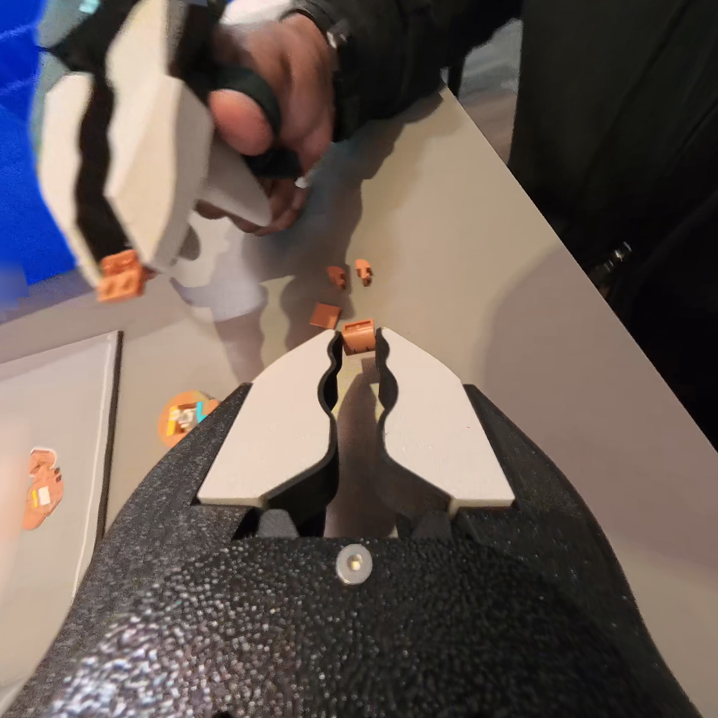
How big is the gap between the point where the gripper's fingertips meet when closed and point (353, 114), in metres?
0.182

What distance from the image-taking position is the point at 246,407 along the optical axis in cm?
8.5

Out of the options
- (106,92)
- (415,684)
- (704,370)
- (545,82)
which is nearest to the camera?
(415,684)

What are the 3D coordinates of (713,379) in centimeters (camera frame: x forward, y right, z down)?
(14.6, 17.2, 1.0)

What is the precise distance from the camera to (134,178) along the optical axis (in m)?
0.088

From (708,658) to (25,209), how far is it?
40.8cm

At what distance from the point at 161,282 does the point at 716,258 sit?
0.318 m

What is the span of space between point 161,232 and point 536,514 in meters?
0.121

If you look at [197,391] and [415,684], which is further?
[197,391]

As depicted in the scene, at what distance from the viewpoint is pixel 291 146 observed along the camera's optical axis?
0.599 ft

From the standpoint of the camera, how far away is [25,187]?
18.1 centimetres

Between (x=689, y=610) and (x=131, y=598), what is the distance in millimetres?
190

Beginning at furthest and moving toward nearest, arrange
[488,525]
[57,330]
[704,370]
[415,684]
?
[57,330] > [704,370] > [488,525] > [415,684]

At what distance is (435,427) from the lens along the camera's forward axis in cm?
7.9

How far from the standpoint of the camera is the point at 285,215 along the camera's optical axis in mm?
202

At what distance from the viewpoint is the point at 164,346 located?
20.2cm

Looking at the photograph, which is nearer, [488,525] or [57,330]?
[488,525]

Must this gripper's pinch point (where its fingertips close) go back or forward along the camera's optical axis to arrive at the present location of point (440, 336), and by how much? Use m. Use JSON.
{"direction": "forward", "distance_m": 0.036}

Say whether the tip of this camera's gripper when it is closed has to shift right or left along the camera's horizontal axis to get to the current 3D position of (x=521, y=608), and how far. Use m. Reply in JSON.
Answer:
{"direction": "right", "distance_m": 0.025}

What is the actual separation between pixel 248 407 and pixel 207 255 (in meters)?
0.191

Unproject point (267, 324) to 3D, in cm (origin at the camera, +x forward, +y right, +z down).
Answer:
(19.8, -6.0, -2.3)

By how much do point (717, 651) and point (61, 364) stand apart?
365mm

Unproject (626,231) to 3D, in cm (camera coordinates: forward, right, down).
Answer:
(16.2, 14.4, -6.9)

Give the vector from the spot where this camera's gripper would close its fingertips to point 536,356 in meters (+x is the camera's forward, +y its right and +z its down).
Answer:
(0.023, 0.099, 0.010)

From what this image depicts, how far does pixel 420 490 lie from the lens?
0.065 meters

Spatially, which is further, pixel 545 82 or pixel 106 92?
pixel 545 82

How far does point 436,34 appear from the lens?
237 millimetres
